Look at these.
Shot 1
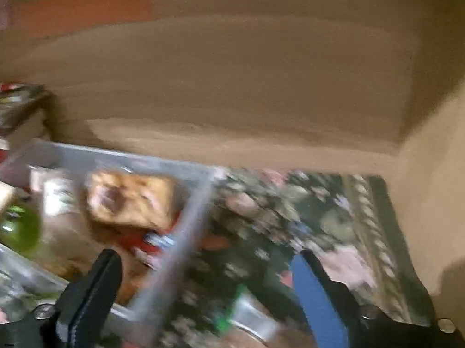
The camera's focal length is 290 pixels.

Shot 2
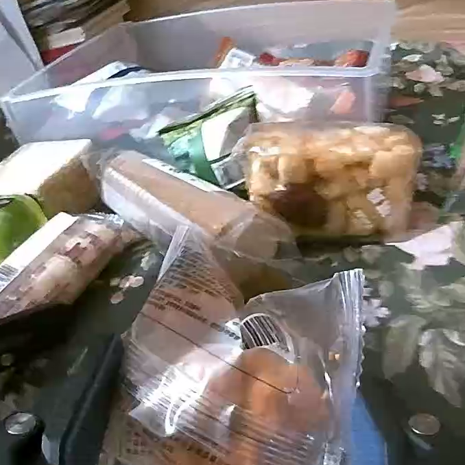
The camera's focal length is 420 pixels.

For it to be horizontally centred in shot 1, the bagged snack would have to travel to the right.
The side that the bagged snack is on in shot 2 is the right.
